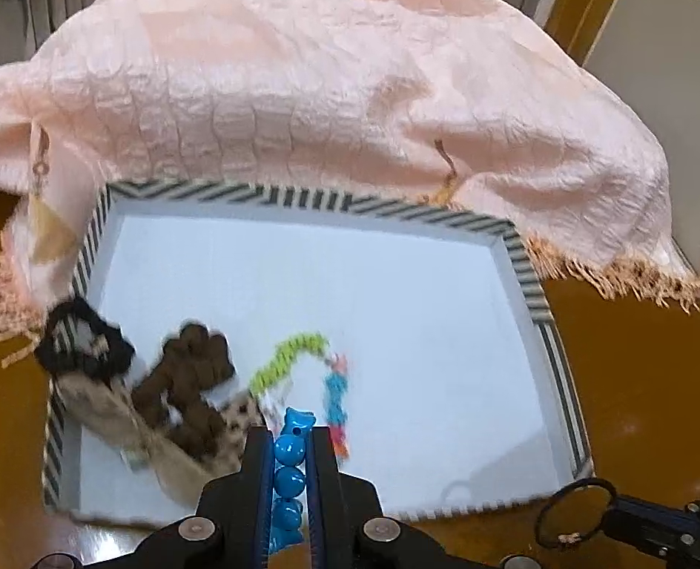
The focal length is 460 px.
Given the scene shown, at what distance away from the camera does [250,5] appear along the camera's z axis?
35.8cm

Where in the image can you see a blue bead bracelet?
(289, 479)

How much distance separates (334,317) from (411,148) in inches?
6.85

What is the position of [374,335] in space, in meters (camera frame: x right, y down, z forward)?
(0.017, 0.035, 0.312)

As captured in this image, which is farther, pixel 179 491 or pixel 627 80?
pixel 627 80

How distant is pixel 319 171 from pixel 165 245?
0.457ft

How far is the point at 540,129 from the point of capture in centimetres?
37.1

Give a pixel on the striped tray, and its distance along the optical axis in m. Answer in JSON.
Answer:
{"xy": [532, 278], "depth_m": 0.347}

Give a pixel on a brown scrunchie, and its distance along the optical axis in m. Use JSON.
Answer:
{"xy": [187, 379], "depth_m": 0.234}

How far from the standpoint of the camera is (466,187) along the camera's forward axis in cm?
42.6

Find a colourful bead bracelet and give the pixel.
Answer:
(307, 357)

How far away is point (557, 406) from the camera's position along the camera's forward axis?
301mm

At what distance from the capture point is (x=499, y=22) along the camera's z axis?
501 millimetres

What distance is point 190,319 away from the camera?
280 millimetres

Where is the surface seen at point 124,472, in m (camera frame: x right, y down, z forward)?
(-0.123, 0.103, 0.213)

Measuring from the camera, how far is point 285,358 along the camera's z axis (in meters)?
0.278

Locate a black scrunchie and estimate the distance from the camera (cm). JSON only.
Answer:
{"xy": [80, 337], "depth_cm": 22.2}

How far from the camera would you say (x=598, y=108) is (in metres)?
0.403

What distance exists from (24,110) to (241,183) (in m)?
0.172

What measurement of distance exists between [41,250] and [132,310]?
2.91 inches

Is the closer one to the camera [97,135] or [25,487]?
[25,487]

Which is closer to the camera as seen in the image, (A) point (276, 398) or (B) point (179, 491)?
(B) point (179, 491)

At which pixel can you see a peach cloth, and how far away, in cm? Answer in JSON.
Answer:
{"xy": [307, 71], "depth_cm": 31.1}
